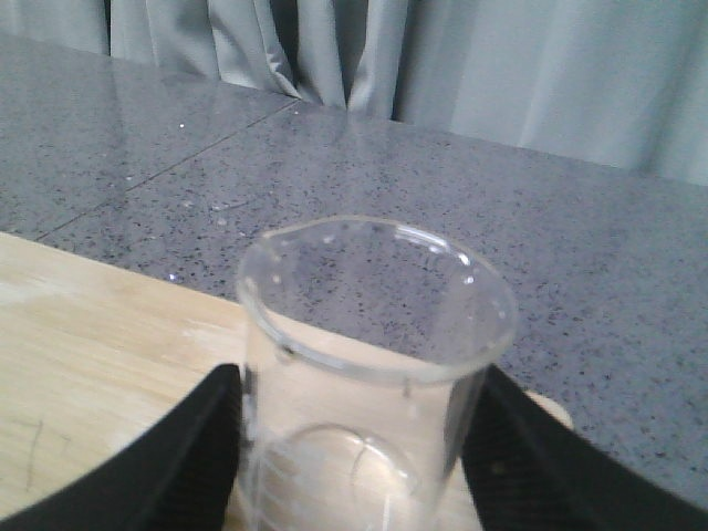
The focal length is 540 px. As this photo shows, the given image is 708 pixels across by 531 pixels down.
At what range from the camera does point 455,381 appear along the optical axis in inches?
3.47

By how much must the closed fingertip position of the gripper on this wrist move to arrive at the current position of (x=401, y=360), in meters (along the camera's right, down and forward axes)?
(0.009, -0.008, 0.006)

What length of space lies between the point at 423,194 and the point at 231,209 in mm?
121

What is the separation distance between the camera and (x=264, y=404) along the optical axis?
10.1cm

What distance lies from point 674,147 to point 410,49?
23.1 centimetres

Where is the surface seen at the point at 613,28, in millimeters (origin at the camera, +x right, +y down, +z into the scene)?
(188, -166, 402)

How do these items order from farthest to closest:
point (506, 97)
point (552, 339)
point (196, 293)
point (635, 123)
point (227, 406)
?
point (506, 97) → point (635, 123) → point (552, 339) → point (196, 293) → point (227, 406)

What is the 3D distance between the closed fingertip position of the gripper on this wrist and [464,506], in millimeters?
37

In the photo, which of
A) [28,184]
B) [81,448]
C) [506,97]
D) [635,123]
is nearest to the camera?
[81,448]

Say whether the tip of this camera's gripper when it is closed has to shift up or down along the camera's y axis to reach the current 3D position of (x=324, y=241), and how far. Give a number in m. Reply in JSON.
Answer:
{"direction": "up", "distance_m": 0.034}

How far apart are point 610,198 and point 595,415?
231 millimetres

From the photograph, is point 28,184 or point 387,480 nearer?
point 387,480

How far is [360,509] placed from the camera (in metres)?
0.11

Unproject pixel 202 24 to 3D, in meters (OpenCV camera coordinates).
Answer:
(-0.142, -0.209, 0.499)

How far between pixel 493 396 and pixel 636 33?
40.1 centimetres

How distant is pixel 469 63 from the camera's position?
0.47m

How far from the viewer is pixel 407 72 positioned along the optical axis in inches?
18.84

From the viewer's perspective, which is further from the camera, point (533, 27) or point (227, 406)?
point (533, 27)

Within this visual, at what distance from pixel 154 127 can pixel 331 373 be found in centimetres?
34.0

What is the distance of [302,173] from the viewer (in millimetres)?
341

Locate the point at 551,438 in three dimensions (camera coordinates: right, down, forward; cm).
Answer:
(2.9, 2.8, 8.3)

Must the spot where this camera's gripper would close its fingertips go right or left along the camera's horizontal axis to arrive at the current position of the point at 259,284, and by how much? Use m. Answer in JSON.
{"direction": "left", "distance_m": 0.020}

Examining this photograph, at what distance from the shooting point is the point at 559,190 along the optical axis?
376 mm

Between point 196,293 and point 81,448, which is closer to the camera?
point 81,448

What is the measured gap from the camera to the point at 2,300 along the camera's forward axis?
16.8 centimetres

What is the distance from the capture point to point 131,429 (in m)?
0.13

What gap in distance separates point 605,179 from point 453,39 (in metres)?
0.17
